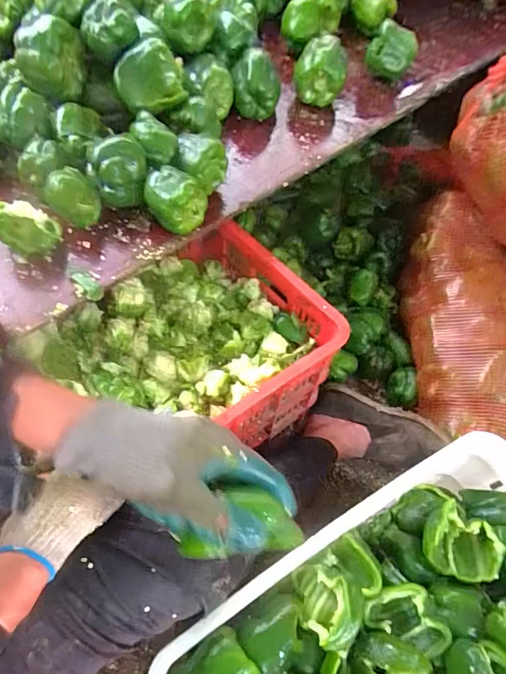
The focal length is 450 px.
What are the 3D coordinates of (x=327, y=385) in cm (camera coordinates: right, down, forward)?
(13.9, 10.2, 86.6)

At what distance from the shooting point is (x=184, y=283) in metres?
0.755

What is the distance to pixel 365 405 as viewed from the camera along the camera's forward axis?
32.55 inches

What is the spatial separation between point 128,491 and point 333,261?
2.781ft

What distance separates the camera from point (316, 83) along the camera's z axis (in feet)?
2.772

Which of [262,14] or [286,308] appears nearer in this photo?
[286,308]

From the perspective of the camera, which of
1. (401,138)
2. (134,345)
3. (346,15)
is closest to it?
(134,345)

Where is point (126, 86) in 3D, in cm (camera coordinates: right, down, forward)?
(-18.0, -33.3, 69.2)

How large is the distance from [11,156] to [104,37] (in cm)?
20.4

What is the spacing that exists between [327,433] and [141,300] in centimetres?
38.2

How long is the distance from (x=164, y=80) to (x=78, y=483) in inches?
21.48

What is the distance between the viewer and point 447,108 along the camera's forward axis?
1.305 meters

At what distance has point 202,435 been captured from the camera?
1.014 feet

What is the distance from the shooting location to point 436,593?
49.8 cm

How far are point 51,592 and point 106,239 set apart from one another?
45.2 centimetres

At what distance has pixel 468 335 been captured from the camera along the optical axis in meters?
0.823

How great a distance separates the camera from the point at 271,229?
1136 millimetres

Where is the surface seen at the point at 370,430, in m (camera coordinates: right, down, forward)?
(0.205, 0.173, 0.790)

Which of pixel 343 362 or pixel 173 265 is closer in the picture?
pixel 173 265

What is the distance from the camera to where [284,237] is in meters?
1.089

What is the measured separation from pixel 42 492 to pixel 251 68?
69.8cm

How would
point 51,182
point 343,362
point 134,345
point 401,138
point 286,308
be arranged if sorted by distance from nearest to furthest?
point 51,182 → point 134,345 → point 286,308 → point 343,362 → point 401,138
